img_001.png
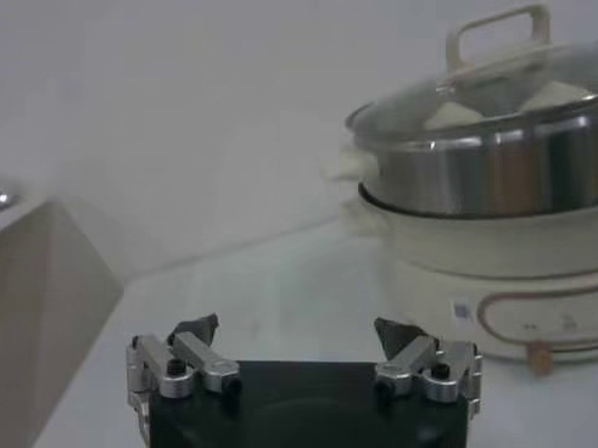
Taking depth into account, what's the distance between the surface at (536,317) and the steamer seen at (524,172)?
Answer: 12.3 centimeters.
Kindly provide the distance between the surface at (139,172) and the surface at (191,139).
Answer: 11.2 centimeters.
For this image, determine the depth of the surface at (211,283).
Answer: 65.1 centimeters.
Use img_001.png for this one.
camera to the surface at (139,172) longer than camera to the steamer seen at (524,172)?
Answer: Yep.
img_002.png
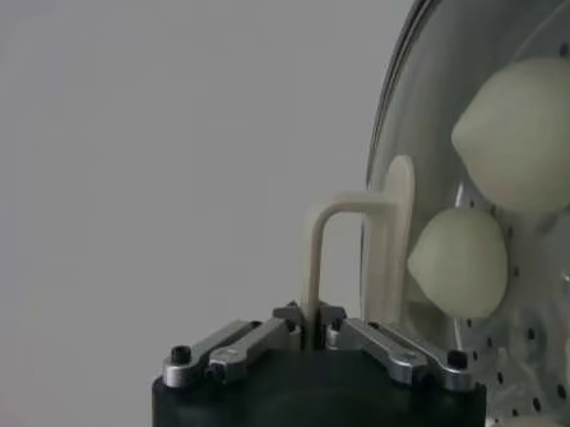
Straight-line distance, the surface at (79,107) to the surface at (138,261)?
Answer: 18.3 centimeters.
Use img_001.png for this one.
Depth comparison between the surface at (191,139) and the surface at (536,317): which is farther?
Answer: The surface at (191,139).
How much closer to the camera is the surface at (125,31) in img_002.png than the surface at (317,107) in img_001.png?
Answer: 23.7 centimeters.
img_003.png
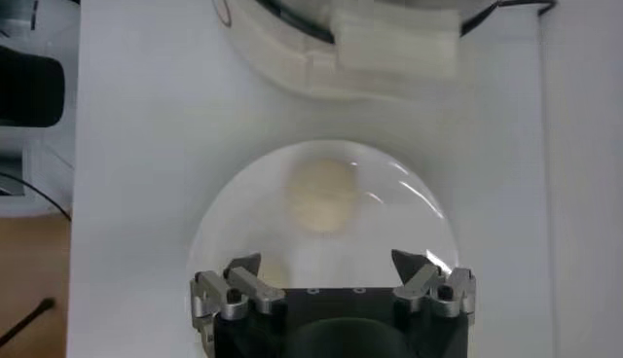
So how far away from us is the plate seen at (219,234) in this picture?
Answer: 34.3 centimeters.
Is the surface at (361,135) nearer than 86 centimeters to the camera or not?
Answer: Yep.
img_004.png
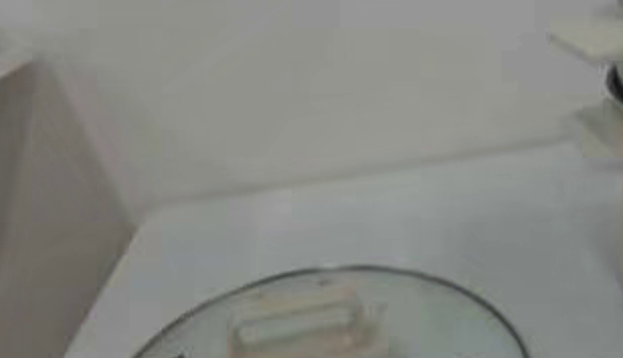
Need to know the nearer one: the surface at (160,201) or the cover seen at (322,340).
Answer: The cover seen at (322,340).
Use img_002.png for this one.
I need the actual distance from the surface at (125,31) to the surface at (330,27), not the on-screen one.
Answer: 22.4 centimeters.
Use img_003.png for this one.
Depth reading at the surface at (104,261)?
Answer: 33.6 centimeters.
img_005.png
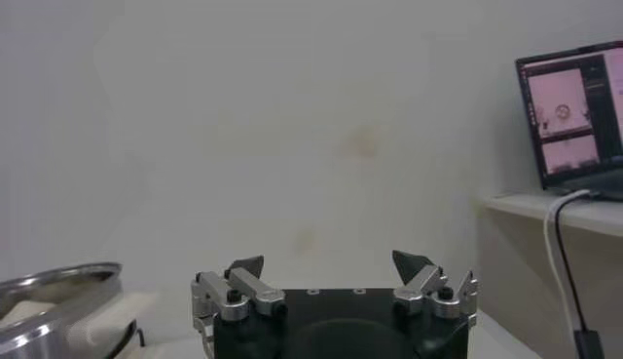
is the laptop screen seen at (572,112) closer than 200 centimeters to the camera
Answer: Yep.
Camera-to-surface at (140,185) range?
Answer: 64.4 centimeters.
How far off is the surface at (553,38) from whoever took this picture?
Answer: 71.1 centimeters.
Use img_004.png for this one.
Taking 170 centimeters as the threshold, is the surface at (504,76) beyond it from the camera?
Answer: Nope.
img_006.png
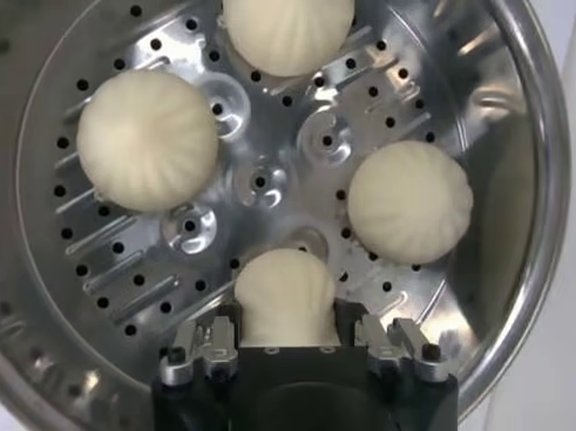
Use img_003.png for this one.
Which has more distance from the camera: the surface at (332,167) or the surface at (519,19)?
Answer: The surface at (519,19).
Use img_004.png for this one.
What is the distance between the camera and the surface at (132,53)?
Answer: 70.7 centimeters.
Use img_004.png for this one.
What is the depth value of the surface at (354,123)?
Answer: 72.3 centimeters.
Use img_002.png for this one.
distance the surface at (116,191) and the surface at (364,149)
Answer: 28.9 centimeters.
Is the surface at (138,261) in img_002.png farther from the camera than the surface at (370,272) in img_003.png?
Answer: Yep.
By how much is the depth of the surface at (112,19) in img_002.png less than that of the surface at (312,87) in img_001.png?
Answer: 22.8 centimeters.
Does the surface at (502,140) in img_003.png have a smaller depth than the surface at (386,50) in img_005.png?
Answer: Yep.
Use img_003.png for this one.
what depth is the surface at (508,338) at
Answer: 42.9 centimeters.
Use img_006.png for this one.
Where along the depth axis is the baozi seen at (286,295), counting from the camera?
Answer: 22.1 centimeters.
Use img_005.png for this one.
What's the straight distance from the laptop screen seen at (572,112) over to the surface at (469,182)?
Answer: 23.6 centimeters.
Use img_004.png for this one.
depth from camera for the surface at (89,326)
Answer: 55.1 centimeters.
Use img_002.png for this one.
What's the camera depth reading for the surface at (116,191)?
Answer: 47.5 centimeters.
